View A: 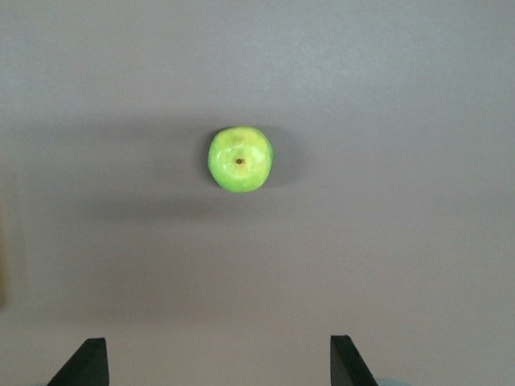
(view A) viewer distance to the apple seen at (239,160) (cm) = 44
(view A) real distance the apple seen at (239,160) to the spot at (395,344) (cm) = 39
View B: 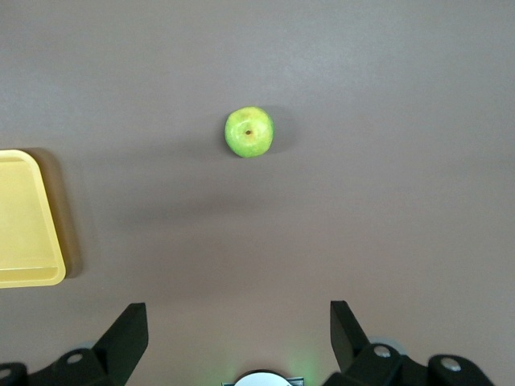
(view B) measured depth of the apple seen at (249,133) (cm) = 48
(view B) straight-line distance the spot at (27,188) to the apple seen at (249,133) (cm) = 43
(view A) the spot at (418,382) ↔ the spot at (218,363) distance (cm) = 33
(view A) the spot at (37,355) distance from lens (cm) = 58
